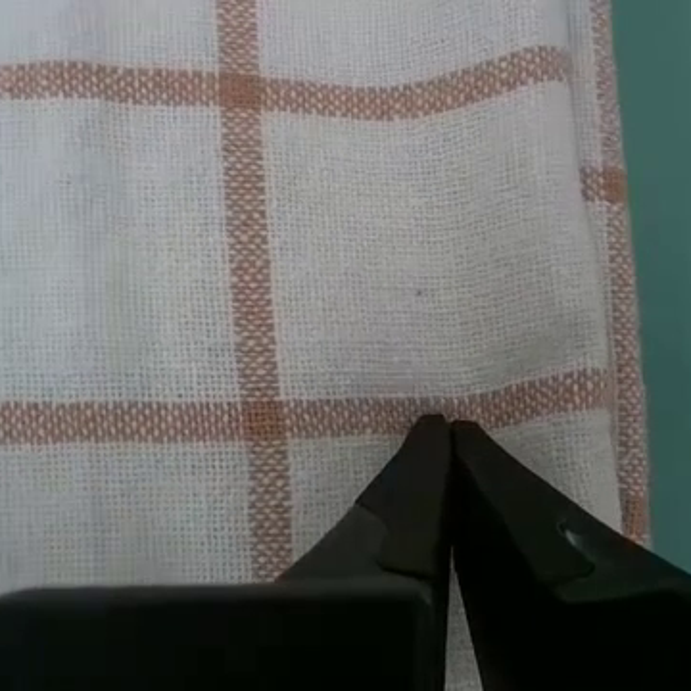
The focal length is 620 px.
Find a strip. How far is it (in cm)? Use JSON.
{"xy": [532, 66], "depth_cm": 12.0}
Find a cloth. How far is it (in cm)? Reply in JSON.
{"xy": [183, 237], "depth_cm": 11.3}
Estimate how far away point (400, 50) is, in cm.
12.0
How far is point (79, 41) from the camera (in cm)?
11.3
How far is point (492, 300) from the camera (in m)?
0.117
